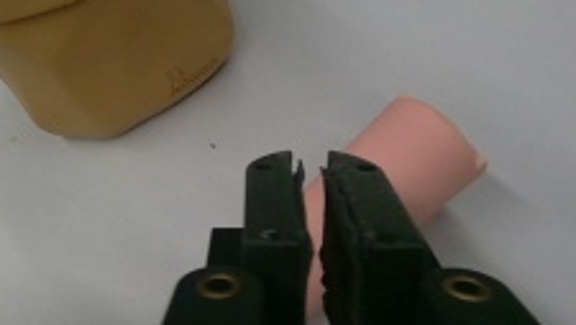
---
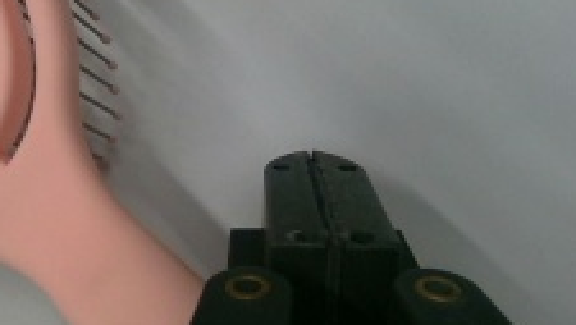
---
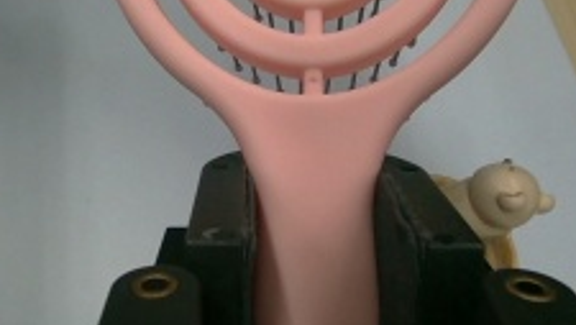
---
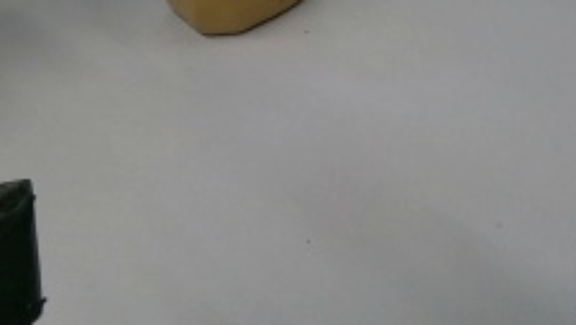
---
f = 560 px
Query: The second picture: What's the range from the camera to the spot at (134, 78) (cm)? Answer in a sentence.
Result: The scene depth at the spot at (134, 78) is 12.4 centimeters.
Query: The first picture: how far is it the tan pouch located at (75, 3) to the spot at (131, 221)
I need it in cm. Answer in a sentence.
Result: Between the tan pouch located at (75, 3) and the spot at (131, 221), the distance is 6.7 centimeters.
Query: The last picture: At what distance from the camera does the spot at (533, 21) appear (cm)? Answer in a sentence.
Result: The estimated depth of the spot at (533, 21) from the camera is 26.9 centimeters.
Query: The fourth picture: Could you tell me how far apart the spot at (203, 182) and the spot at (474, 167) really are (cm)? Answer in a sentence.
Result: Taking depth into account, the spot at (203, 182) and the spot at (474, 167) are 10.4 centimeters apart.
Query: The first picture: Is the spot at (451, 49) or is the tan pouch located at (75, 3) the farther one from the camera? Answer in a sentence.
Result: Looking at the spot at (451, 49) and the tan pouch located at (75, 3), the one further back is the spot at (451, 49).
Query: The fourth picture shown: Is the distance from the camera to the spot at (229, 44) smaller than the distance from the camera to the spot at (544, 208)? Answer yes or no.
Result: no
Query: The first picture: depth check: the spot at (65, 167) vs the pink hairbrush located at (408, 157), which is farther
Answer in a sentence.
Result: Between the spot at (65, 167) and the pink hairbrush located at (408, 157), the more distant from the lens is the spot at (65, 167).
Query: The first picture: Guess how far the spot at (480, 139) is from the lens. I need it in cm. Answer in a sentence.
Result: The spot at (480, 139) has a depth from the camera of 18.0 centimeters.
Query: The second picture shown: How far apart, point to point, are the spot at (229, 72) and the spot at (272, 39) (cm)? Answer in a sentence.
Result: Measured point to point, the spot at (229, 72) and the spot at (272, 39) are 1.3 centimeters apart.
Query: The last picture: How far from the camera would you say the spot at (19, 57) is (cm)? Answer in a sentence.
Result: The scene depth at the spot at (19, 57) is 30.3 centimeters.
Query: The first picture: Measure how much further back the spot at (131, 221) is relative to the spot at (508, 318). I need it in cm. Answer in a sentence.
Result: The spot at (131, 221) is more remote from the camera than the spot at (508, 318) by 10.7 centimeters.
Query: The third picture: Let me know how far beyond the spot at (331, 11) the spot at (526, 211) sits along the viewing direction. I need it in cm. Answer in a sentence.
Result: The front-to-back separation from the spot at (331, 11) back to the spot at (526, 211) is 12.6 centimeters.
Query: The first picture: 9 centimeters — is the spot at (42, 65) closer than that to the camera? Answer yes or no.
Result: no
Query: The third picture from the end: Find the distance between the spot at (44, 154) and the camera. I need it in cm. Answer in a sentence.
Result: The spot at (44, 154) appears at a camera distance of 9.4 centimeters.
